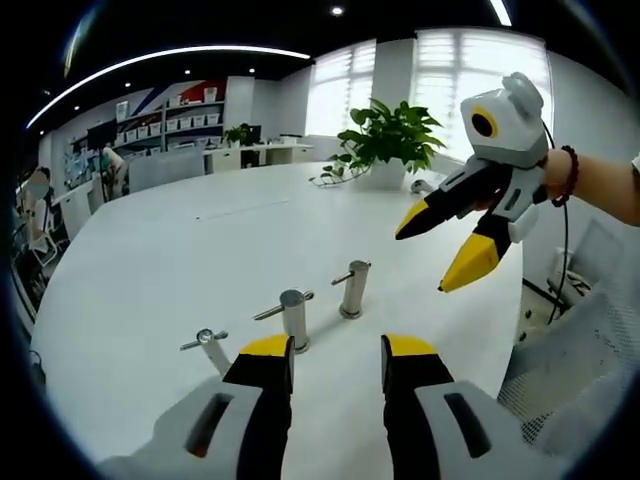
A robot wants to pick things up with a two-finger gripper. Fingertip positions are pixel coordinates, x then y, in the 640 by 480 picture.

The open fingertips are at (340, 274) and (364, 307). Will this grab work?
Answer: Yes

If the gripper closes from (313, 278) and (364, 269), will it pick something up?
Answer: No

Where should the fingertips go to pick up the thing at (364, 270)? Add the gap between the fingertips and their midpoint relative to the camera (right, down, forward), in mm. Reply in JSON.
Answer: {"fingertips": [[339, 273], [372, 305]], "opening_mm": 57, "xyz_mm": [22, 46, 217]}

